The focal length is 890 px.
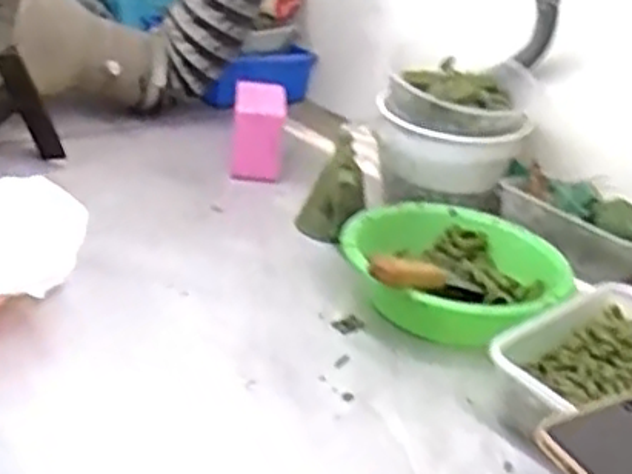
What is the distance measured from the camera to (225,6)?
1.107 m

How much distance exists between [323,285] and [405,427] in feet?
0.719

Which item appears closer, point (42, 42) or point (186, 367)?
point (186, 367)

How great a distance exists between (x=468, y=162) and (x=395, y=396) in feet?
1.084

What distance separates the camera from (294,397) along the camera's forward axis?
0.682m

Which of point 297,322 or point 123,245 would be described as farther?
point 123,245

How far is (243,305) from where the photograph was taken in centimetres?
80.0

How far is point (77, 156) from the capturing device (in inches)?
42.20

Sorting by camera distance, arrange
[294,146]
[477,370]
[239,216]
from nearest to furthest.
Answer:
1. [477,370]
2. [239,216]
3. [294,146]

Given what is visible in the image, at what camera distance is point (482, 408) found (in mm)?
697

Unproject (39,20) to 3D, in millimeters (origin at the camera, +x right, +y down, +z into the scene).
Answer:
(-321, -251, 1020)

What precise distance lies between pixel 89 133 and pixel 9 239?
0.474 metres

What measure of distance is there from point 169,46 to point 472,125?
426 millimetres

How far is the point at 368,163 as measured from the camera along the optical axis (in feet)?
3.607

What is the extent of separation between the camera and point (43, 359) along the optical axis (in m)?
0.680

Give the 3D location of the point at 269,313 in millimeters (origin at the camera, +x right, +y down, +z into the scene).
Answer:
(-41, 68, 788)

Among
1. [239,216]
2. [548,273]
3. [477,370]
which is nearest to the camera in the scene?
[477,370]

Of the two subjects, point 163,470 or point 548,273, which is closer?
point 163,470

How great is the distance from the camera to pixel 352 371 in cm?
72.3

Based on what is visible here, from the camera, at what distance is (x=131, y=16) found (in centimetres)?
137.9

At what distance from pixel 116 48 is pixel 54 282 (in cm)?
49.4

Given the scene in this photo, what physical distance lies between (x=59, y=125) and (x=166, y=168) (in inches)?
6.48

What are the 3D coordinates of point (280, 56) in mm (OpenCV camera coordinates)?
(-50, -256, 1255)
